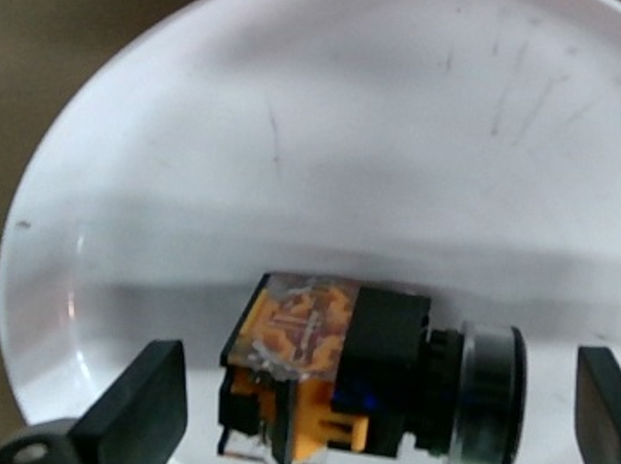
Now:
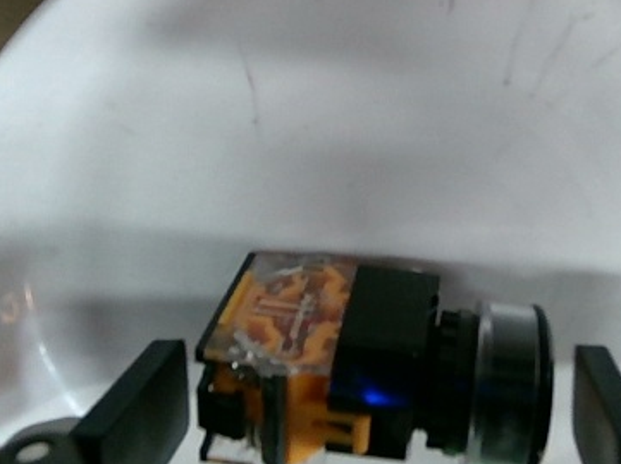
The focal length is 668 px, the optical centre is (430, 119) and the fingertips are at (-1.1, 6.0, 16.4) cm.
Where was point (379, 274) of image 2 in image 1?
[377, 295]
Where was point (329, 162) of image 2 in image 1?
[338, 194]
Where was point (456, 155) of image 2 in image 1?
[449, 192]
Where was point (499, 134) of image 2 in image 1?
[487, 176]
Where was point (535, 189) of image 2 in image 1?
[517, 224]
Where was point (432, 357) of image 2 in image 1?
[422, 369]
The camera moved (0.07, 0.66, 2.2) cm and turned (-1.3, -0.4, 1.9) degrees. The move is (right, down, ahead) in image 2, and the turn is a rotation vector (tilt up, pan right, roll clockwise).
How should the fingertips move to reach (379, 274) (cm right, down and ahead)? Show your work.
In image 1: (377, 295)
Lens distortion: small
Corrected for the turn = (377, 295) rotated by (1.3, 0.4, -1.9) degrees = (388, 280)
Parallax in x = 388 - 379 = 9 px, too small to triangulate
Depth by eye ~ 14.5 cm
Right of the camera = (x - centre x) * depth / focal length = (379 - 430) * 14.5 / 668 = -1.1 cm
Down from the camera = (y - centre y) * depth / focal length = (274 - 119) * 14.5 / 668 = 3.4 cm
From the fingertips = (right, down, depth) - fingertips = (-1.1, 3.4, 14.5) - (-1.1, 6.0, 16.4) = (0.0, -2.6, -1.9) cm
Between the fingers? no
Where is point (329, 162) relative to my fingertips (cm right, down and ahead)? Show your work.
In image 1: (338, 194)
Lens distortion: small
Corrected for the turn = (338, 194) rotated by (1.3, 0.4, -1.9) degrees = (345, 182)
Parallax in y = 182 - 162 = 20 px
Pixels from centre = 182 - 119 = 63 px
Depth = (focal length * move down - pixels from centre * move ahead) / parallax = (668 * 0.66 - 63 * 2.2) / 20 = (440.88 - 138.6) / 20 = 302.28 / 20 = 15.1 cm
Right of the camera = (x - centre x) * depth / focal length = (329 - 430) * 15.1 / 668 = -2.3 cm
Down from the camera = (y - centre y) * depth / focal length = (162 - 119) * 15.1 / 668 = 1.0 cm
From the fingertips = (right, down, depth) - fingertips = (-2.3, 1.0, 15.1) - (-1.1, 6.0, 16.4) = (-1.2, -5.0, -1.3) cm
Between the fingers? no
